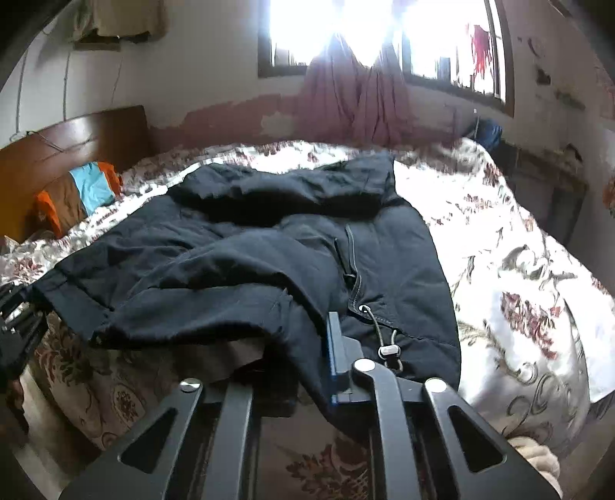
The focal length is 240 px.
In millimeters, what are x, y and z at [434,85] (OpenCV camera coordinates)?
(771, -1095, 1014)

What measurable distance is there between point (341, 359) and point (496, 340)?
20.6 cm

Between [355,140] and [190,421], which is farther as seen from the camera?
[355,140]

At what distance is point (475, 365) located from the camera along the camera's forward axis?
15.4cm

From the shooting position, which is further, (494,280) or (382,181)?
(382,181)

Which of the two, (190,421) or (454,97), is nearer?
(190,421)

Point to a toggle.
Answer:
[388, 350]

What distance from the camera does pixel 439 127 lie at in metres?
1.160

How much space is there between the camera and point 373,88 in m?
1.048

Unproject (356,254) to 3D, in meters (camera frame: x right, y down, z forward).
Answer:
(0.046, -0.005, 0.245)

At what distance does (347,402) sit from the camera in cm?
6.3

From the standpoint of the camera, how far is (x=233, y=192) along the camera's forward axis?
0.373 metres

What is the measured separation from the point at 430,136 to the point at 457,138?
21.4 centimetres

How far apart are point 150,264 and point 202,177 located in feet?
0.876

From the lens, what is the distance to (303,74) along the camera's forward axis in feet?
3.572

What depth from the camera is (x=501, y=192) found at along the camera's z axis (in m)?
0.709

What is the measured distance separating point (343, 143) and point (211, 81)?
0.991m

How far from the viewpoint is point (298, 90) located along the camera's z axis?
1151mm
